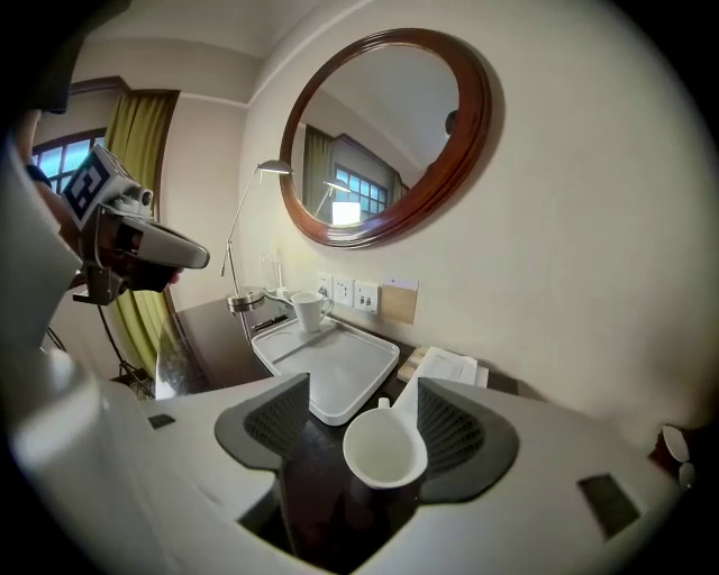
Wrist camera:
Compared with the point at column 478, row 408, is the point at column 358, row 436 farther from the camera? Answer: yes
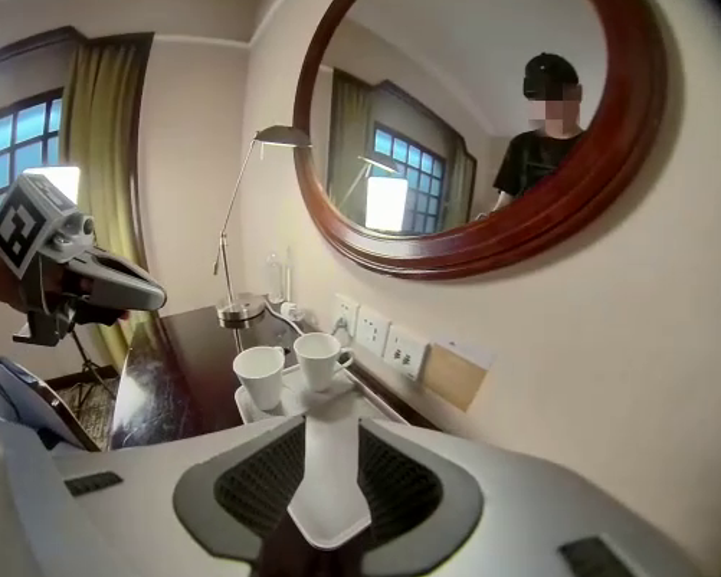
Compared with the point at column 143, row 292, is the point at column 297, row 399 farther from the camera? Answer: yes
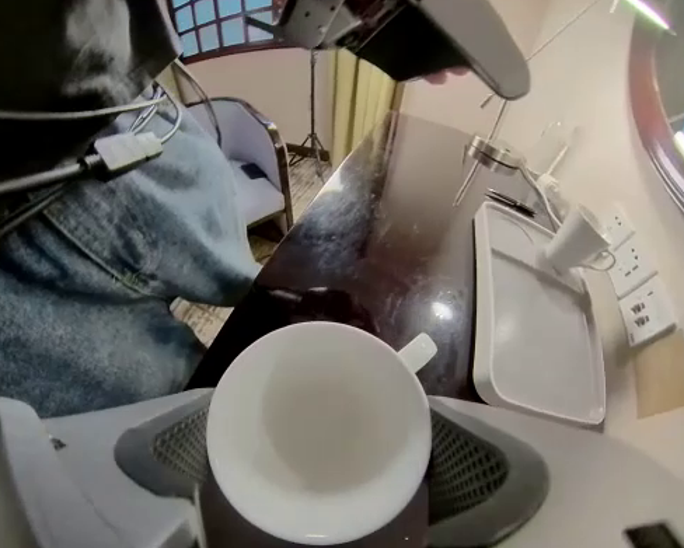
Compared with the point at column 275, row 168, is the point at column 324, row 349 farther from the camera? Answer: no
